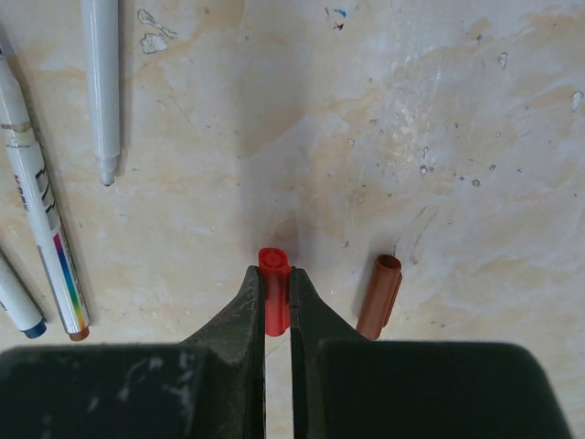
From the viewpoint of this photo, pixel (407, 73) is 11.5 cm away.
From the viewpoint of this photo, pixel (432, 113) is 12.1 cm away.
From the viewpoint of this photo, pixel (471, 246) is 14.9 cm away.
From the viewpoint of this photo, pixel (260, 144) is 12.9 cm away.
From the viewpoint of this photo, pixel (571, 156) is 12.7 cm away.
From the viewpoint of this photo, pixel (67, 35) is 11.2 cm away.
